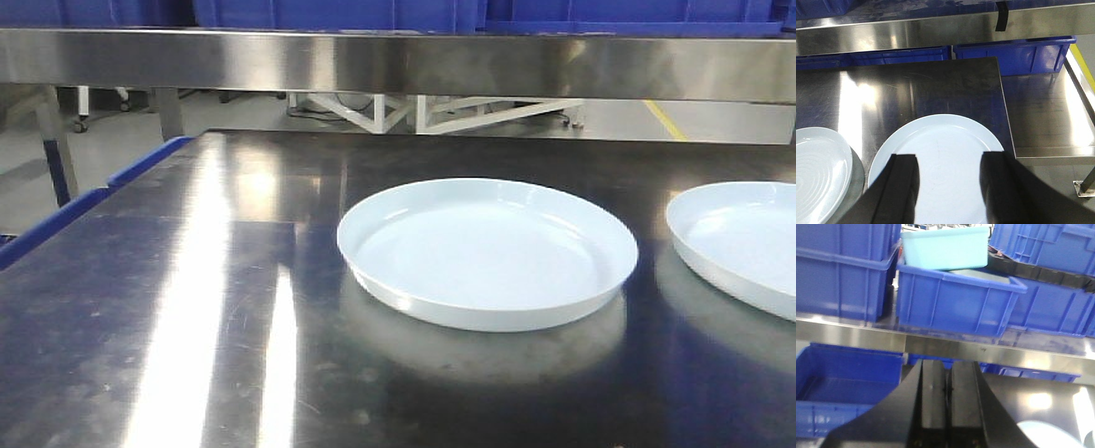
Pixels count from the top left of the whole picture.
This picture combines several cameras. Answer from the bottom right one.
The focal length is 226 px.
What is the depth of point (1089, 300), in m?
0.751
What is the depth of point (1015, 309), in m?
0.762
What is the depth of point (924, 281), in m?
0.560
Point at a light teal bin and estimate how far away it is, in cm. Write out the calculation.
Location: (945, 248)
Opposite edges: (903, 251), (987, 247)
Apparent size = √((987 − 903)² + (251 − 247)²) = 84 px
Real size ≈ 21.9 cm
Distance = focal length × real size / apparent size = 226 × 21.9 / 84 = 58.9 cm
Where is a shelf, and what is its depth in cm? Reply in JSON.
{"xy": [935, 346], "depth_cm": 60.0}
